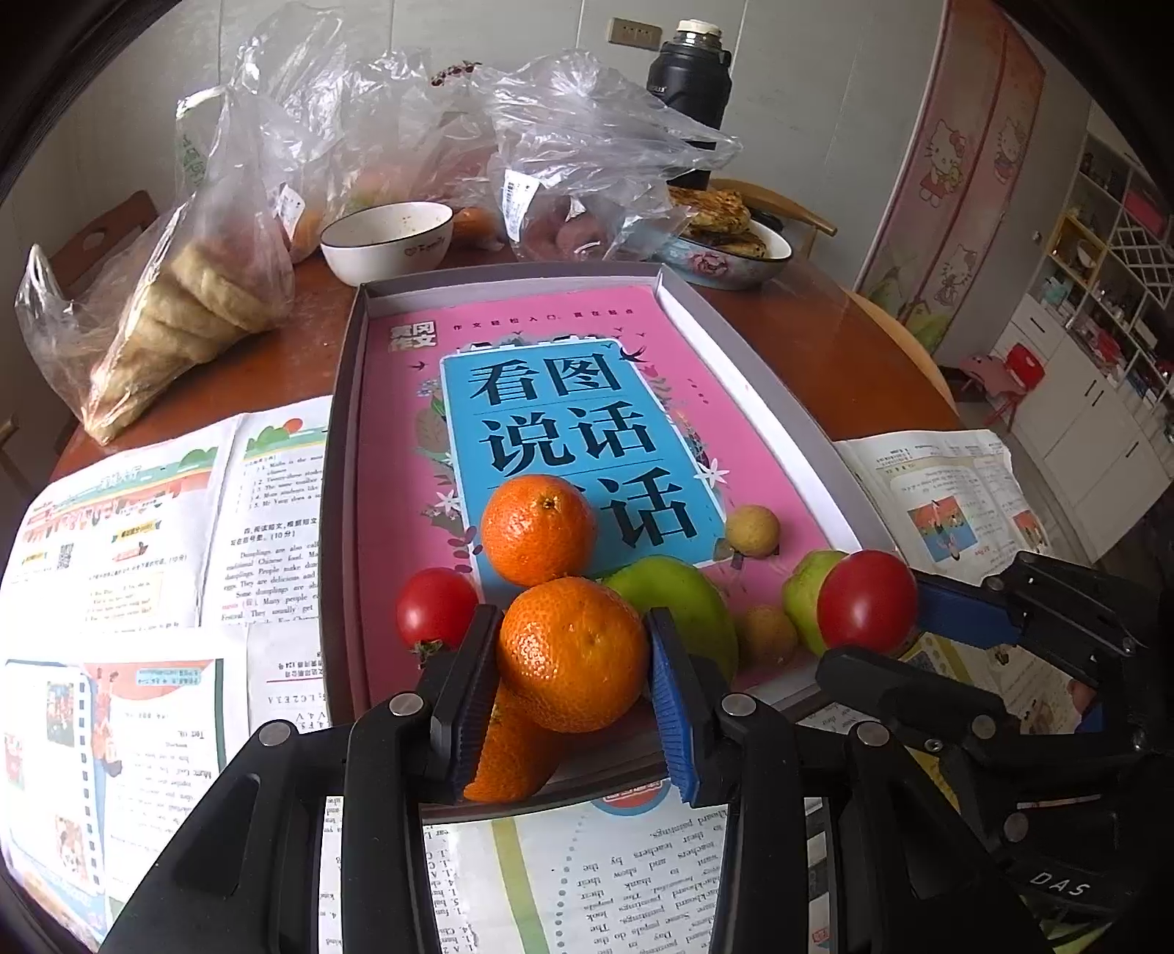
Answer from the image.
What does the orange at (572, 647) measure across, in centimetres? About 3.6 centimeters
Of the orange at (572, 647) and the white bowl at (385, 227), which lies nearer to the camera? The orange
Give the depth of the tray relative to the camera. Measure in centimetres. About 29.3 centimeters
